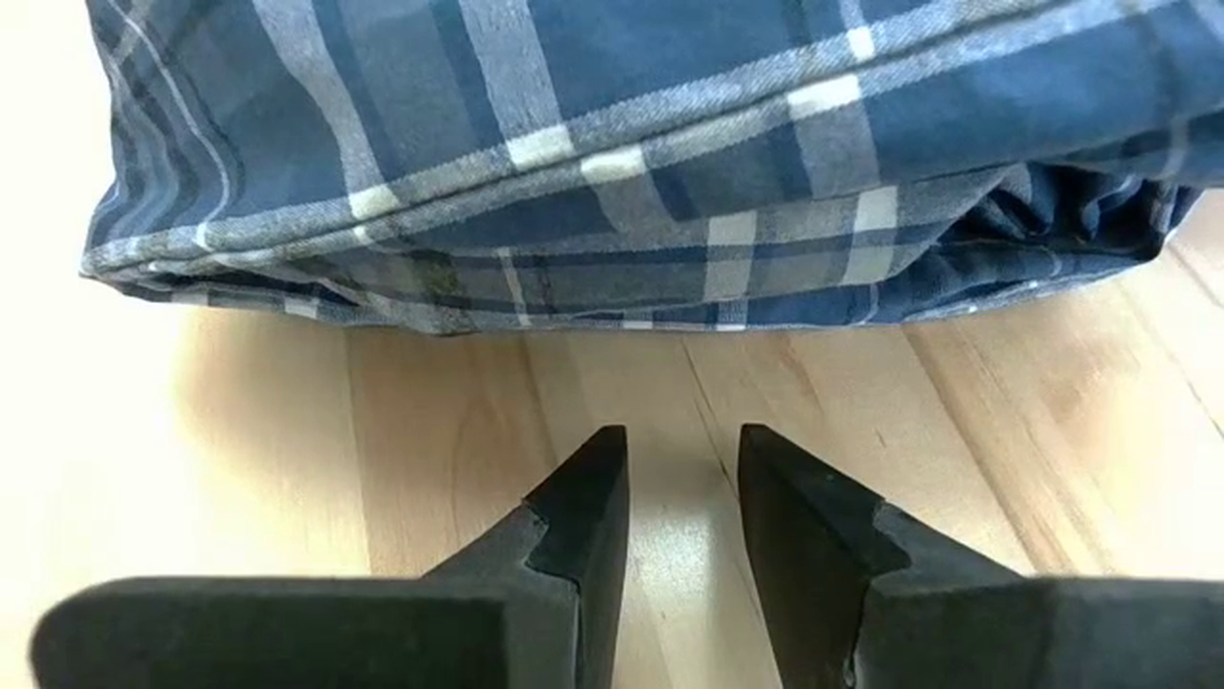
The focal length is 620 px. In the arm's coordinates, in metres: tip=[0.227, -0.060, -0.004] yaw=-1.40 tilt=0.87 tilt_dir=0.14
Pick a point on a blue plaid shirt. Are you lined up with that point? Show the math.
Blue plaid shirt: pixel (632, 155)
Going straight down, the gripper lands at: (666, 487)
Gap right in the picture ≈ -0.010 m
Gap up in the picture ≈ 0.011 m
Picture right, in the arm's axes = (cos(yaw), sin(yaw)) = (cos(-1.40), sin(-1.40)) = (0.170, -0.985)
Picture up, in the arm's axes = (-sin(yaw), cos(yaw)) = (0.985, 0.170)
Move = gap right * picture right + gap up * picture up = -0.010 * (0.170, -0.985) + 0.011 * (0.985, 0.170) = (0.009, 0.012) m
New position = tip + move = (0.227, -0.060) + (0.009, 0.012) = (0.236, -0.048) m
Length of the move = sqrt(0.009^2 + 0.012^2) = 0.015 m
Lined up (within 0.02 m)? 0.015 < 0.02, so yes
